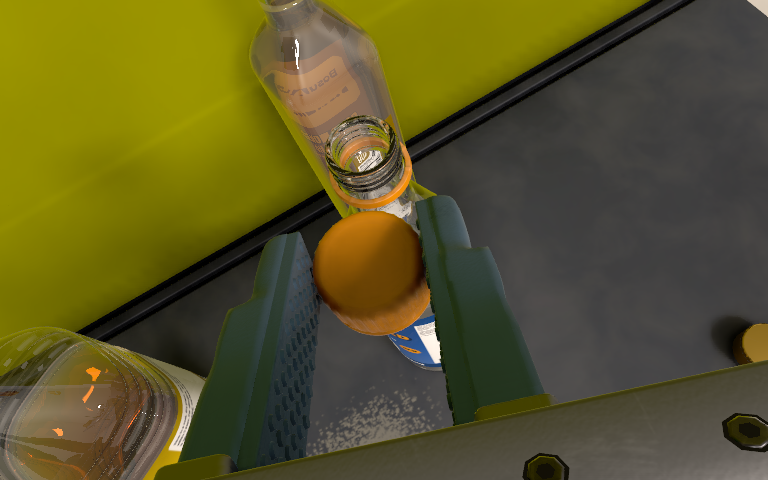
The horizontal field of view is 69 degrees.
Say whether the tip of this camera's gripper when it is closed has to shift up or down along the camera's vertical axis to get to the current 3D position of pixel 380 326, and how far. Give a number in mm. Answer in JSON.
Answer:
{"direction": "down", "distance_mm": 21}

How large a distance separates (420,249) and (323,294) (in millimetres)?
28

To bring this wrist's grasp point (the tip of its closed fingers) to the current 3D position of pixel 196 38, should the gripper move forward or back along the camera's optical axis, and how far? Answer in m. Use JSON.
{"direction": "forward", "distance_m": 0.168}

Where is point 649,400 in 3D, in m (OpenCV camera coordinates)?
(0.030, 0.018, 0.063)

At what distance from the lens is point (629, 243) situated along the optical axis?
43.6cm

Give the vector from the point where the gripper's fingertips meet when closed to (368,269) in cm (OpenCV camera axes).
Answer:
(0.1, 0.6, -0.8)

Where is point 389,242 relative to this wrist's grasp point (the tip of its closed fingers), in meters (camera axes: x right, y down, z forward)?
(0.006, -0.001, -0.006)

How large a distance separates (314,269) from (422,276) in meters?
0.029

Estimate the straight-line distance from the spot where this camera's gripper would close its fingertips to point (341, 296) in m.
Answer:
0.017

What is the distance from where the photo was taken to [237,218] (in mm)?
478

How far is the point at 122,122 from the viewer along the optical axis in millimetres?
344

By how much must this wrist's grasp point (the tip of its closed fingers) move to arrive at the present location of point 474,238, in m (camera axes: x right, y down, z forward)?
(0.079, -0.003, 0.307)

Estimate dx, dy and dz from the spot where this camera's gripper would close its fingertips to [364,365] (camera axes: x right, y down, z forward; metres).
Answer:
(-0.010, 0.096, 0.284)

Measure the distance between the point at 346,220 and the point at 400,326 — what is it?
33 millimetres

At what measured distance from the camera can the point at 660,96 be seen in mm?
479

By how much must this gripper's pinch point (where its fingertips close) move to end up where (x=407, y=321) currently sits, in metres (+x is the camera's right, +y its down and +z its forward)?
(0.011, 0.021, 0.000)

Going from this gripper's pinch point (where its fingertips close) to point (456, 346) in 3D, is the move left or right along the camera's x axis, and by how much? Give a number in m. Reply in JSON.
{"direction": "right", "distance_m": 0.017}

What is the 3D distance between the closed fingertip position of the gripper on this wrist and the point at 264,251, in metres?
0.028

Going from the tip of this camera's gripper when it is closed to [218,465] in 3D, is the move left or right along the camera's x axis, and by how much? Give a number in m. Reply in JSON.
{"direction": "left", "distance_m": 0.020}

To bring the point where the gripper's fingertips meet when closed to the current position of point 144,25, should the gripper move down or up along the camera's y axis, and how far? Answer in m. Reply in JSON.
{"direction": "up", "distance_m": 0.116}
